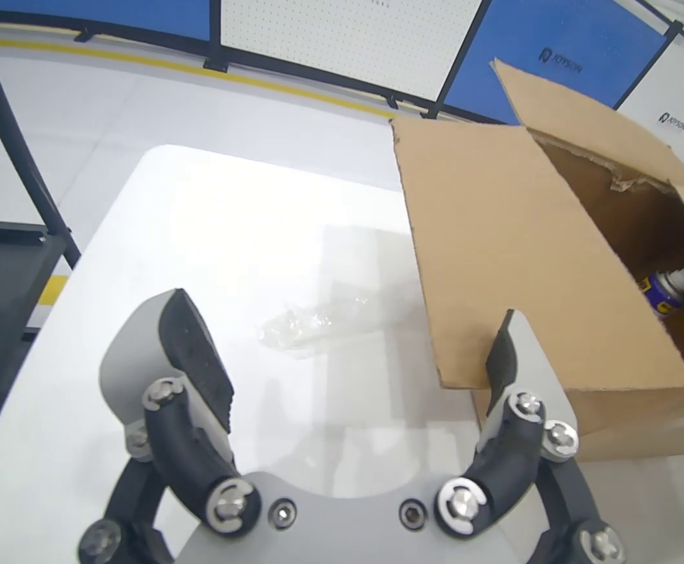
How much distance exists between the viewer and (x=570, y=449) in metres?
0.071

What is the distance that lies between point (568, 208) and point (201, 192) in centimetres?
34.0

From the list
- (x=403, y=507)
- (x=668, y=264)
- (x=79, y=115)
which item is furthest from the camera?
(x=79, y=115)

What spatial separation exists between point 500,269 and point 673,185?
0.311 meters

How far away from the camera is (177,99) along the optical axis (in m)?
1.593

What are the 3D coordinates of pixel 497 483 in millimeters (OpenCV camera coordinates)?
(32, 41, 60)

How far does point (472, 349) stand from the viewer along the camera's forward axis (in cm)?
12.3

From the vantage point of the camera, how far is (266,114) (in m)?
1.744

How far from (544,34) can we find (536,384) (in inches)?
109.58

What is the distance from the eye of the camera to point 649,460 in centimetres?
26.9

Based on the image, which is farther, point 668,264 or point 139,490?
point 668,264

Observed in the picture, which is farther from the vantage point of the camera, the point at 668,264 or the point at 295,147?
the point at 295,147

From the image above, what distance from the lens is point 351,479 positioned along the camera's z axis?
0.210 metres

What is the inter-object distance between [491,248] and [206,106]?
188.9cm

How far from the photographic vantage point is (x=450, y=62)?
2.060 meters

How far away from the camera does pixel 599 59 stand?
2053 millimetres

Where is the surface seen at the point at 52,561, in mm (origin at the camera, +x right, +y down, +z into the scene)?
(-157, 150, 147)

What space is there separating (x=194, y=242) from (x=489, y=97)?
8.764 feet

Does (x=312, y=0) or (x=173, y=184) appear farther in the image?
(x=312, y=0)

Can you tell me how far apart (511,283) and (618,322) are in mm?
60

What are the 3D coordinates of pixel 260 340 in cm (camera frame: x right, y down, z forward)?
(-6.8, 4.8, 25.8)

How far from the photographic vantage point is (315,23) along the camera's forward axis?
6.003ft

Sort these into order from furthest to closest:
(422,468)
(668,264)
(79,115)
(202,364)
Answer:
(79,115)
(668,264)
(422,468)
(202,364)
